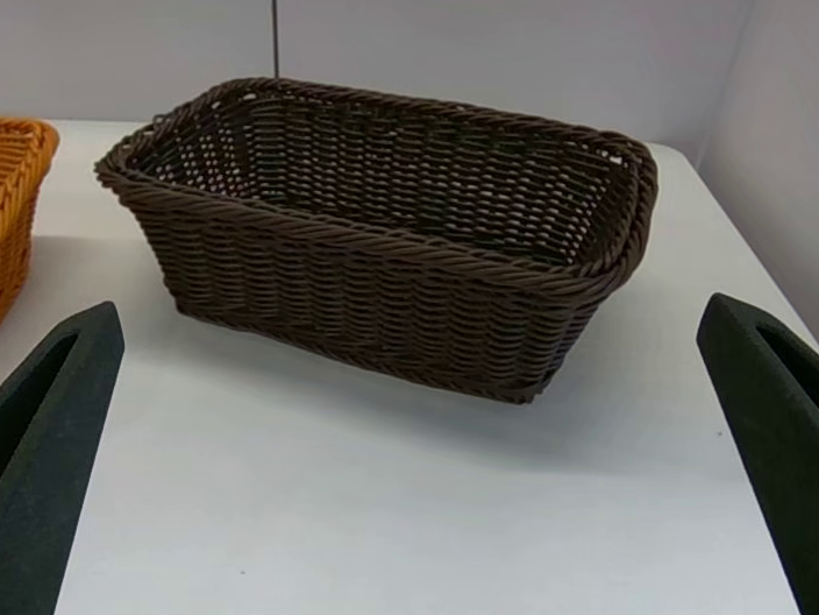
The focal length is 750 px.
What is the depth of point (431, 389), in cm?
39.8
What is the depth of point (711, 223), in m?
0.542
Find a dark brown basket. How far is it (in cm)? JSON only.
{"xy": [455, 277], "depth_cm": 33.3}
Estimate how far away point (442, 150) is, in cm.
48.3
